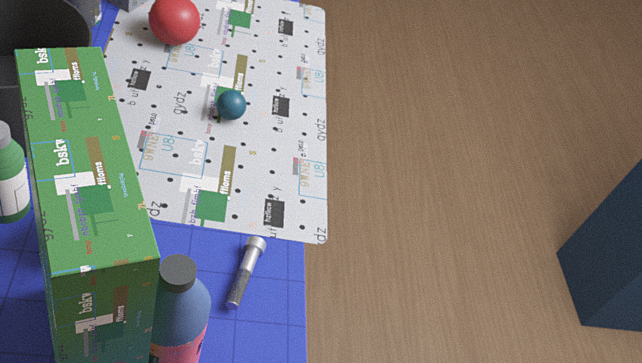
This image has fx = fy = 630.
A straight line from the ball near 231,105 to the surface at 532,333 would be 1372 mm long.
A straight line from the bottle near 179,312 to the bolt near 245,271 would be 193 mm long.
A straight line from the box near 87,209 to the surface at 94,147 would be 49 mm long.
A straight line from the surface at 602,126 to the surface at 191,142 would be 2317 mm long.
A straight line from the surface at 259,77 to the surface at 61,7 would be 298 mm long.
In the depth comparison of the ball near 231,105 and the box near 87,209, the closer one is the box.
